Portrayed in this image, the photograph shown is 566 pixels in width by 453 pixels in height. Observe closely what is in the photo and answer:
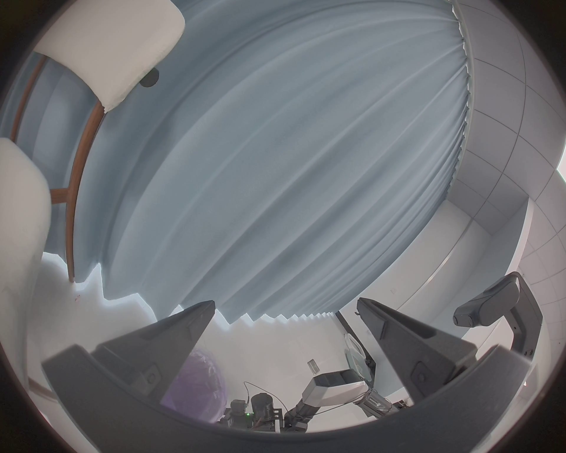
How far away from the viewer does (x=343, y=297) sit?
65.05 inches

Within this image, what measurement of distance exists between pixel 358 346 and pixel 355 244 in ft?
6.80

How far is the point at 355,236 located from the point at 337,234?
8.09 inches

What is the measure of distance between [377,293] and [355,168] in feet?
7.86

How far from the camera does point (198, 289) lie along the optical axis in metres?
0.55

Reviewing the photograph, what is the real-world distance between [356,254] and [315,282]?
32.7cm

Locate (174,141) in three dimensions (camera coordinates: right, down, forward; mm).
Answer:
(-208, -163, 228)

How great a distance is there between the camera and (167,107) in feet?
0.71

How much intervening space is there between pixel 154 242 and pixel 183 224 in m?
0.11

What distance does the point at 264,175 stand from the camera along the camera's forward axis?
343 mm

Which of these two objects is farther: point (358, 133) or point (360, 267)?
point (360, 267)

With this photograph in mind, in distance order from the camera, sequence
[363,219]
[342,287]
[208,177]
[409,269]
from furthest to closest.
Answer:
[409,269] > [342,287] > [363,219] > [208,177]

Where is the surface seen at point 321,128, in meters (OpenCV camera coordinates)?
(0.088, -0.231, 0.311)

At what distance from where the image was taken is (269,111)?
0.969 ft

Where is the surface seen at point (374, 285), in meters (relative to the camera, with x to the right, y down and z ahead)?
(1.453, 0.927, 2.120)

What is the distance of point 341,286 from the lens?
127.1 cm

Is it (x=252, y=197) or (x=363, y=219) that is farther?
(x=363, y=219)

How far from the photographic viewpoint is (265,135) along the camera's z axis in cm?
32.9

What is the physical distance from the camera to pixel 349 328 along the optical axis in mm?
2066

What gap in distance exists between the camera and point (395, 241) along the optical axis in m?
1.28

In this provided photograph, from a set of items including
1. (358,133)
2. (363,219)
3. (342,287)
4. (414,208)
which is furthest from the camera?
(342,287)

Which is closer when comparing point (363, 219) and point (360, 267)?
point (363, 219)

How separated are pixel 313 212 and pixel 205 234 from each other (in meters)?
0.32
